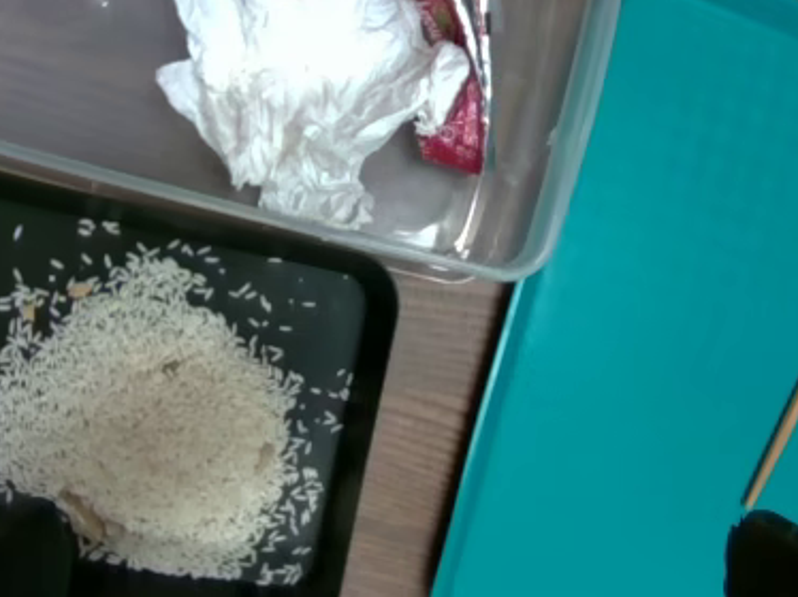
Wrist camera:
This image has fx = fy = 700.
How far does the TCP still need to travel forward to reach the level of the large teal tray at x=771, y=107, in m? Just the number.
0.340

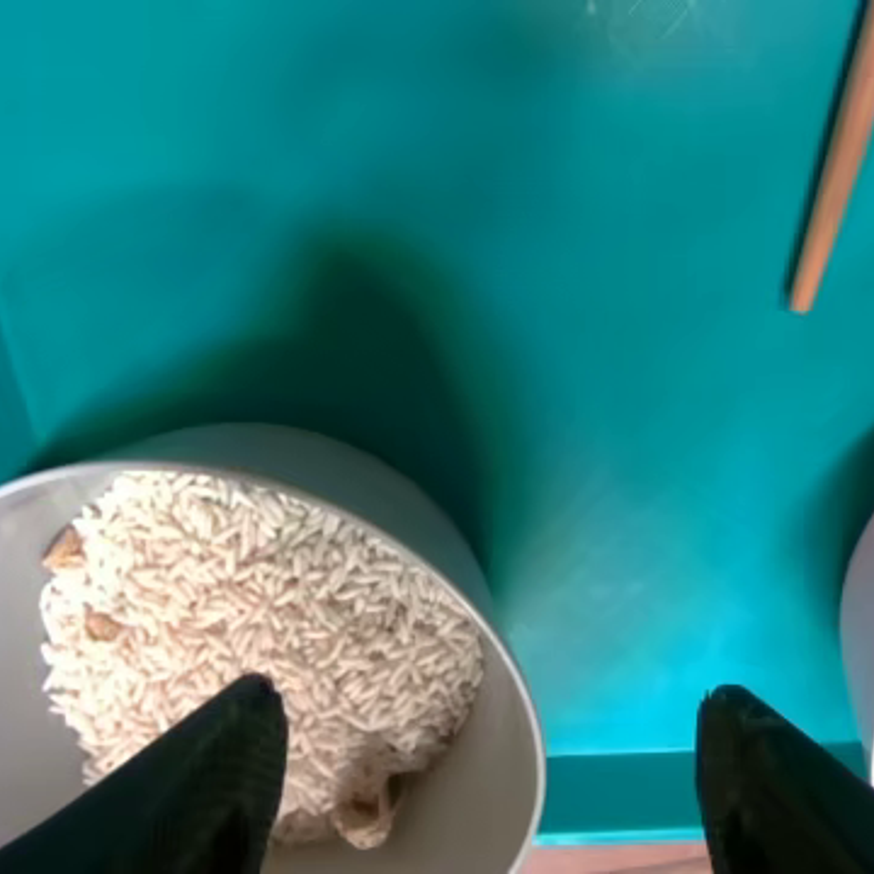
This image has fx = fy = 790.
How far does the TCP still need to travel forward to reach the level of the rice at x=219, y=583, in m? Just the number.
0.067

